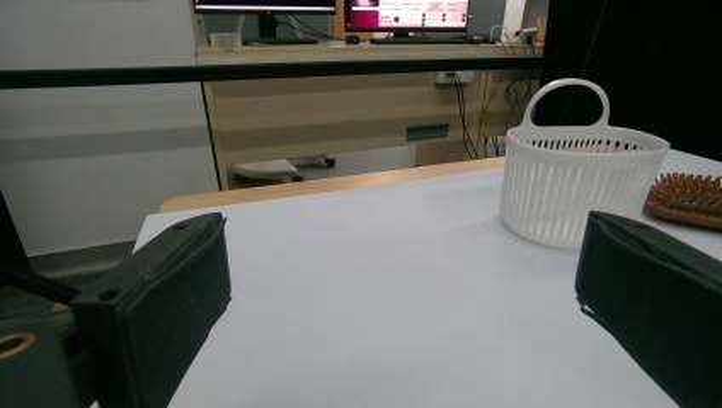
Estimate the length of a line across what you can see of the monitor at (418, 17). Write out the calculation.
Real size ≈ 60.6 cm
Edge pixels: (344, 17), (467, 17)
Apparent size = 467 - 344 = 123 px
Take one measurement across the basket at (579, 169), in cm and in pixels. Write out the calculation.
Real size ≈ 13.8 cm
Edge pixels: (513, 127), (637, 216)
Apparent size = √((637 - 513)² + (216 - 127)²) = 153 px
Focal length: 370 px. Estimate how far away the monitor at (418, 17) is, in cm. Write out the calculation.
Depth = focal length · real size / apparent size = 370 · 60.6 / 123 = 182.3 cm
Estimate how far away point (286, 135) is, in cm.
147.6
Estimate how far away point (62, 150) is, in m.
1.216
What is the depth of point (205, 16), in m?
1.763
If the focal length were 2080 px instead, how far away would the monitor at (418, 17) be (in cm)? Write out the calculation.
Depth = focal length · real size / apparent size = 2080 · 60.6 / 123 = 1024.8 cm
